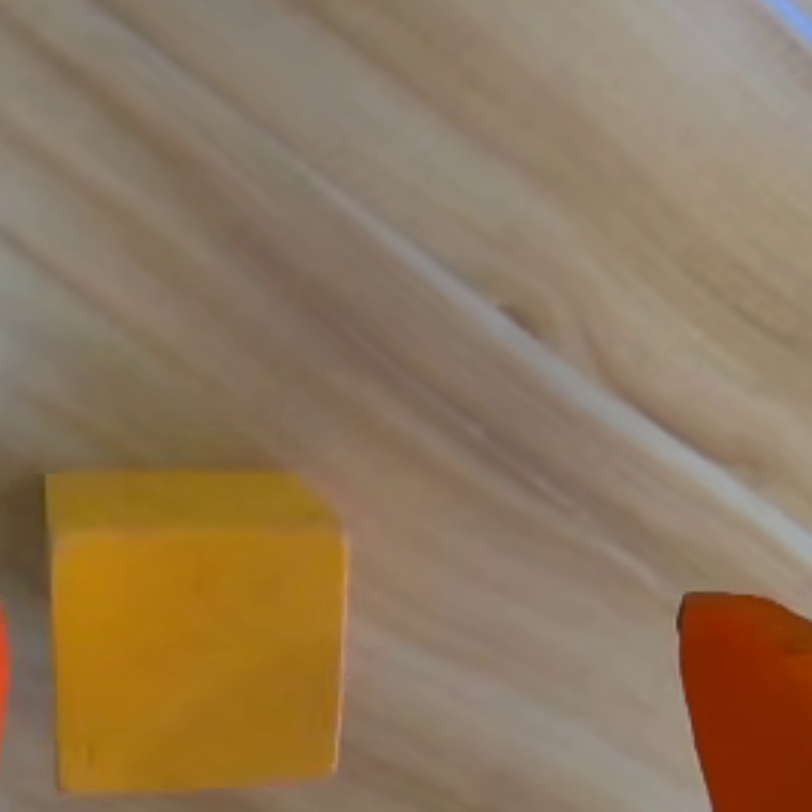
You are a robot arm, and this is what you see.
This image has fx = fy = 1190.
Q: Please check if the yellow cube near (194, 626)'s width goes beyond 6.3 centimeters.
A: no
